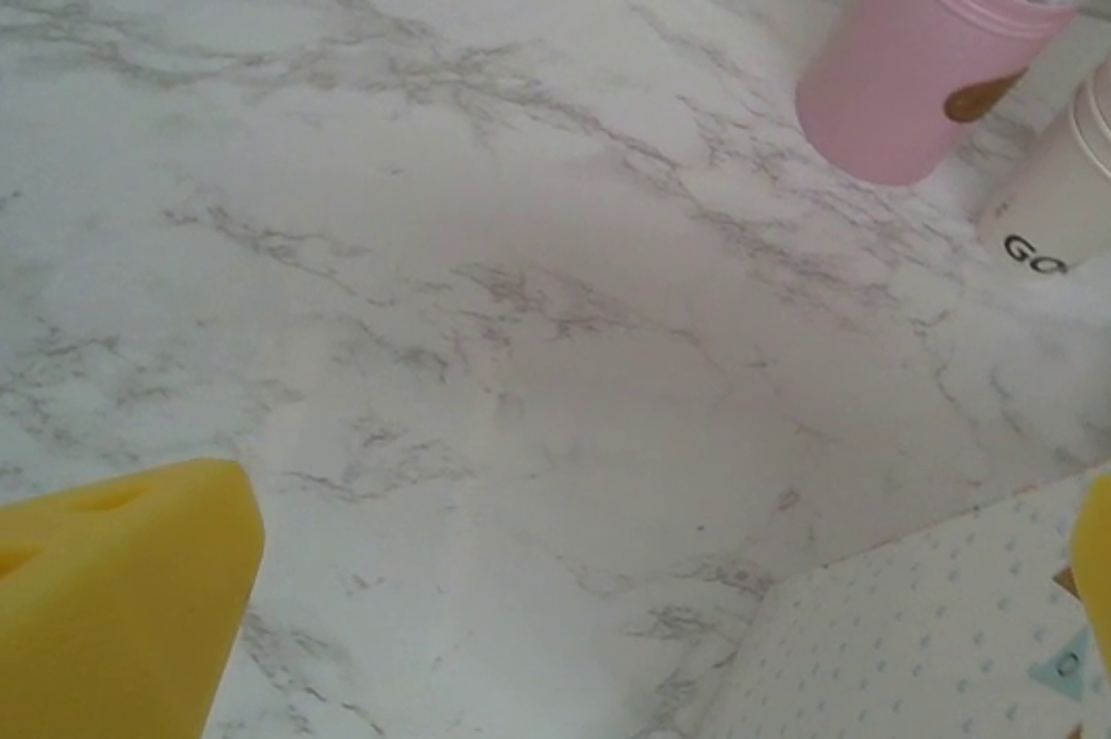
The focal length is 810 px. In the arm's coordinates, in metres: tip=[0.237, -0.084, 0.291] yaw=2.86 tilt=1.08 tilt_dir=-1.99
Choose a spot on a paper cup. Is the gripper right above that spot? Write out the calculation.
Paper cup: at (1062, 210)
Going straight down, the gripper lands at: (484, 679)
Gap right in the image ≈ 0.278 m
Gap up in the image ≈ 0.237 m
Image right, in the arm's axes = (cos(yaw), sin(yaw)) = (cos(2.86), sin(2.86)) = (-0.961, 0.278)
Image up, in the arm's axes = (-sin(yaw), cos(yaw)) = (-0.278, -0.961)
Move = gap right × image right + gap up × image up = 0.278 × (-0.961, 0.278) + 0.237 × (-0.278, -0.961) = (-0.333, -0.150) m
Goal = tip + move = (0.237, -0.084) + (-0.333, -0.150) = (-0.096, -0.234) m
Distance to move = √((-0.333)² + (-0.150)²) = 0.365 m
Lined up (within 0.02 m)? 0.365 ≥ 0.02, so no
